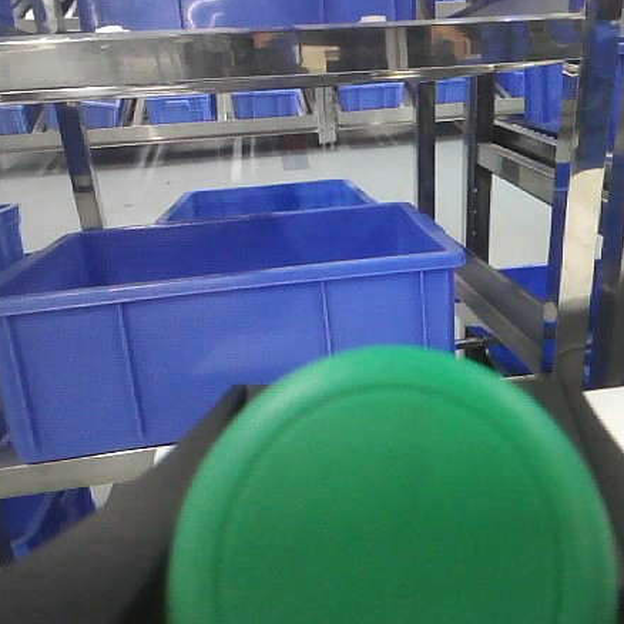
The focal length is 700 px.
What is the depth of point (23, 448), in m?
0.68
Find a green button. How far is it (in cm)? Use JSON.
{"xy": [392, 510], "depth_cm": 7.4}
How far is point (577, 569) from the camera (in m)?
0.07
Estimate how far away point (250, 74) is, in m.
0.57
